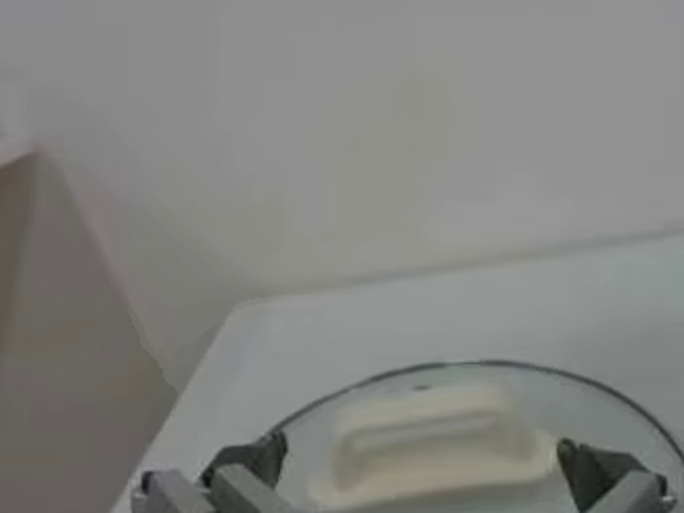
Euclidean the surface at 653,436–the surface at 90,84 ... 57.2 centimetres
the surface at 114,36 depth estimate ... 65.3 centimetres
distant one of the surface at 513,321, the surface at 626,386 ... The surface at 513,321
the surface at 653,436 z distance from camera ... 38.1 centimetres
real distance the surface at 626,386 to the surface at 513,321 ... 13.0 centimetres
the surface at 90,84 camera depth ... 67.4 centimetres
the surface at 402,279 distance from the surface at 446,243 ... 5.6 centimetres
